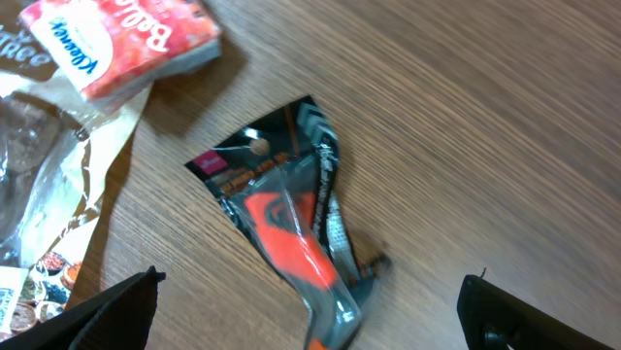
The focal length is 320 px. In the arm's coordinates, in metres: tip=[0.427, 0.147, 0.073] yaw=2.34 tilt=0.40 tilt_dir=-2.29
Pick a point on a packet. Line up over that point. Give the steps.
Packet: pixel (266, 171)
Going straight down, the gripper lands at: (311, 245)
Gap right in the image ≈ -0.025 m
Gap up in the image ≈ 0.034 m
Image right, in the arm's axes = (cos(yaw), sin(yaw)) = (cos(2.34), sin(2.34)) = (-0.696, 0.718)
Image up, in the arm's axes = (-sin(yaw), cos(yaw)) = (-0.718, -0.696)
Move = gap right × image right + gap up × image up = -0.025 × (-0.696, 0.718) + 0.034 × (-0.718, -0.696) = (-0.007, -0.042) m
New position = tip + move = (0.427, 0.147) + (-0.007, -0.042) = (0.420, 0.105) m
Length of the move = √((-0.007)² + (-0.042)²) = 0.043 m
Lined up to begin with (within 0.02 m)? 0.043 ≥ 0.02, so no
